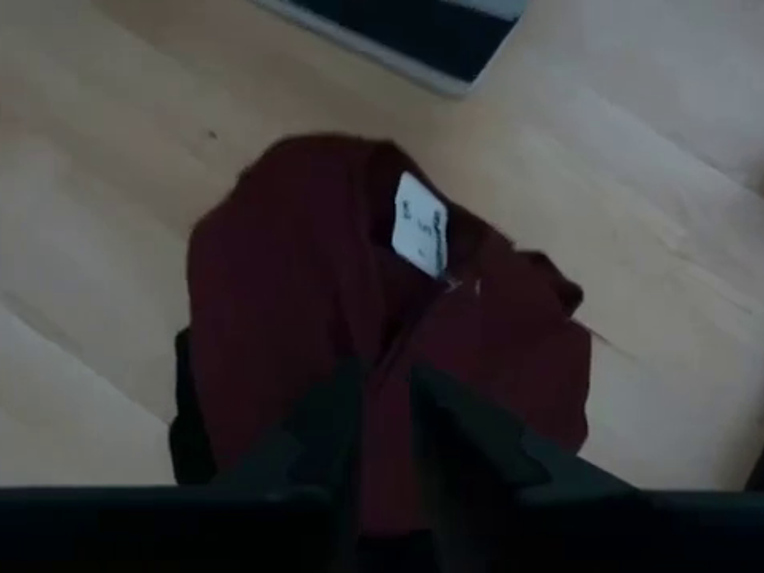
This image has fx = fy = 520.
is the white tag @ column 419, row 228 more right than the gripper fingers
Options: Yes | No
Yes
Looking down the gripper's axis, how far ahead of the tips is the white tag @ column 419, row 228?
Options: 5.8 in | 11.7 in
5.8 in
